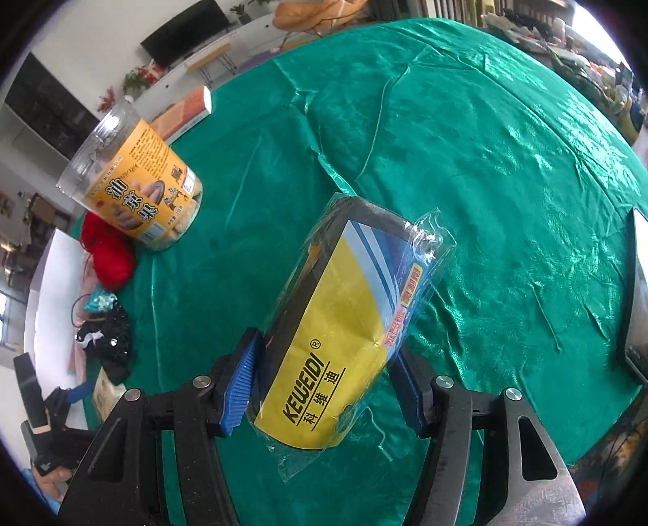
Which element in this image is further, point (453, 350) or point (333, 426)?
point (453, 350)

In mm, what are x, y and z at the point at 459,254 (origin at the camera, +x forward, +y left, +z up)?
(149, -94, 10)

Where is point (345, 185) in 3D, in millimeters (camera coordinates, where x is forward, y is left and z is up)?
(197, -21, 68)

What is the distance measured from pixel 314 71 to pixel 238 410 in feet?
1.377

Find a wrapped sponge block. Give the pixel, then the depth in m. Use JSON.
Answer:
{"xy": [344, 324], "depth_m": 0.090}

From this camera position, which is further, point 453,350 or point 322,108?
point 322,108

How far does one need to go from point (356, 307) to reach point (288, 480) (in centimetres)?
14.2

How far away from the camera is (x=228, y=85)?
0.387 metres

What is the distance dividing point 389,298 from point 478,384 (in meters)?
0.095

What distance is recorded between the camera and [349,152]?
0.210 meters

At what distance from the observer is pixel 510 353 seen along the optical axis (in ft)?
0.382

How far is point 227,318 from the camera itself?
188mm

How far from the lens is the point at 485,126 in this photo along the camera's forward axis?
17.8 cm

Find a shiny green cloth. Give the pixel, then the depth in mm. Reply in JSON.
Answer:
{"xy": [486, 170], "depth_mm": 164}

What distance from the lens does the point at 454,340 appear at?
13.2cm

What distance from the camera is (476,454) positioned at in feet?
0.323

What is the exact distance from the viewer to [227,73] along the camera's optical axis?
5.613ft

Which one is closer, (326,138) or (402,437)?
(402,437)

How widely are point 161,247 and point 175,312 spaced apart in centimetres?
7.9
